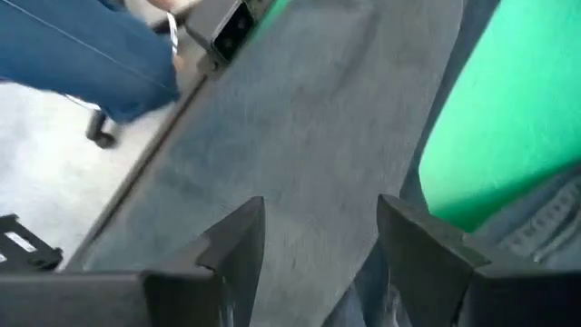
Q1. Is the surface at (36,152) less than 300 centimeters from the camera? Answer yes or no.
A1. yes

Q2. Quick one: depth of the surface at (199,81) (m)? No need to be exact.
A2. I'd say 0.27 meters.

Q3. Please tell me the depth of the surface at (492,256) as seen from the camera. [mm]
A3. About 61 millimeters from the camera.

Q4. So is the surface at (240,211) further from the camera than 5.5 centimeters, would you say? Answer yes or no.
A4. yes

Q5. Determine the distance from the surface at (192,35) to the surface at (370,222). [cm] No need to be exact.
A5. Just about 20 centimeters.

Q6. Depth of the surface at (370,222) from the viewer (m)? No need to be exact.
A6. About 0.22 meters from the camera.

